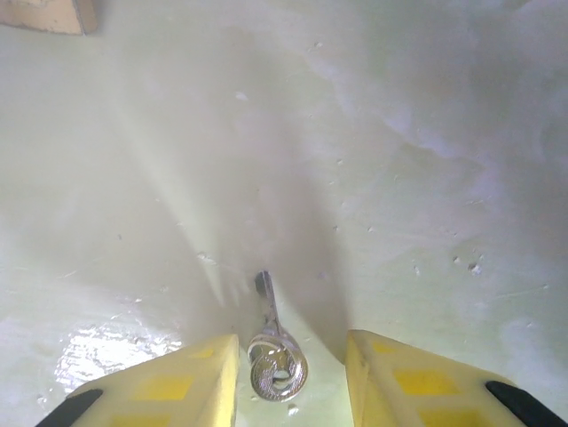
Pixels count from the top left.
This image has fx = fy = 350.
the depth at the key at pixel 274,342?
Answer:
The depth is 0.09 meters.
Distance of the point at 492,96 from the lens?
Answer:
0.10 meters, roughly.
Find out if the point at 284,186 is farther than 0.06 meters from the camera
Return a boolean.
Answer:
True
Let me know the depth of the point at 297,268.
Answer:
Maybe 0.10 meters.
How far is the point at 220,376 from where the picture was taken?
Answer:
Maybe 0.07 meters.
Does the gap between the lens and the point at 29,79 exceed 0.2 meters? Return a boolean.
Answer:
False
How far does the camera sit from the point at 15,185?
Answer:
Around 0.10 meters.
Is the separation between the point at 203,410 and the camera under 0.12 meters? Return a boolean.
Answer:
True
